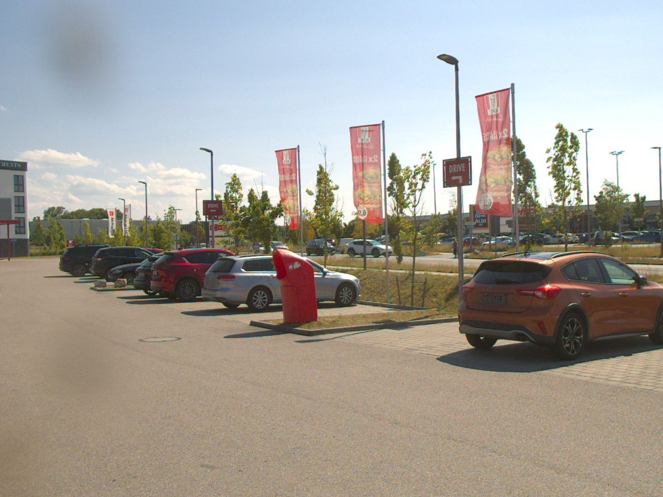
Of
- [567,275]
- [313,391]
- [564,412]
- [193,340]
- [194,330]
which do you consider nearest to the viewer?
[564,412]

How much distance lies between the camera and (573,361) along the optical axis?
965 centimetres

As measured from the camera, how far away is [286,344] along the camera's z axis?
12.1 m

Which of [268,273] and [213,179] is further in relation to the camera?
[213,179]

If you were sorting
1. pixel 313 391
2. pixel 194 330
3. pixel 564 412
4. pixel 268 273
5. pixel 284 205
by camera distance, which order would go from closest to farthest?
pixel 564 412, pixel 313 391, pixel 194 330, pixel 268 273, pixel 284 205

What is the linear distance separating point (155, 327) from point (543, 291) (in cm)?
861

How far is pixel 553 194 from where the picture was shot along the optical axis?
769 inches

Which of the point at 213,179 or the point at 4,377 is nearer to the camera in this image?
the point at 4,377

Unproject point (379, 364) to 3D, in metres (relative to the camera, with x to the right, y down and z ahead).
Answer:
(0.66, 1.52, 9.54)

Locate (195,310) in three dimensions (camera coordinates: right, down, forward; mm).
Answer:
(-3770, 1643, 19284)

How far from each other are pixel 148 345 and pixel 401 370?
515 cm

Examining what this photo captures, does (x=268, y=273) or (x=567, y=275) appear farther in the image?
(x=268, y=273)

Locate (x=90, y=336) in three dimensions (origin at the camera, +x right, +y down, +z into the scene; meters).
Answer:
(-4.67, 1.62, 13.48)

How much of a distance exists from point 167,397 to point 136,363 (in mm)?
2605

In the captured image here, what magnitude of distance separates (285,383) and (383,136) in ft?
70.4

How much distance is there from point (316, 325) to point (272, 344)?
2.02 m

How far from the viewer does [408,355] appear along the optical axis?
1050cm

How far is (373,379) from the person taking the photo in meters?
8.54

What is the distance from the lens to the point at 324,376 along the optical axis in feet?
28.9

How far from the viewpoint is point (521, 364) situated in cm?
958

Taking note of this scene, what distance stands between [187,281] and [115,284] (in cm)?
844

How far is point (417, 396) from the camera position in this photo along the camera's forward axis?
748 cm

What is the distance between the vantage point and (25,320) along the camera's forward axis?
17158 millimetres
